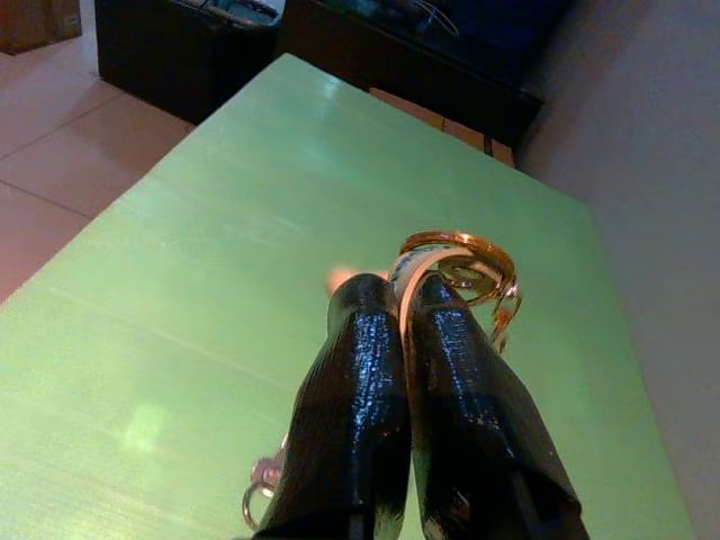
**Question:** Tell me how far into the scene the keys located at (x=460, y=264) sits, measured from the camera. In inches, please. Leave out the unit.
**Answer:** 4.1

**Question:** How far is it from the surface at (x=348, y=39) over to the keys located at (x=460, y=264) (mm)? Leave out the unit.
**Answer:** 850

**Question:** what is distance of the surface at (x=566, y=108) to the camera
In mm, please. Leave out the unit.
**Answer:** 789

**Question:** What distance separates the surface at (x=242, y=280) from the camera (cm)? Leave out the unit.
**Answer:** 29.8

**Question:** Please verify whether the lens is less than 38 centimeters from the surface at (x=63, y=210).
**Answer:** no

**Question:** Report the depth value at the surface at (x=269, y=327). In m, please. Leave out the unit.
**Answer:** 0.280

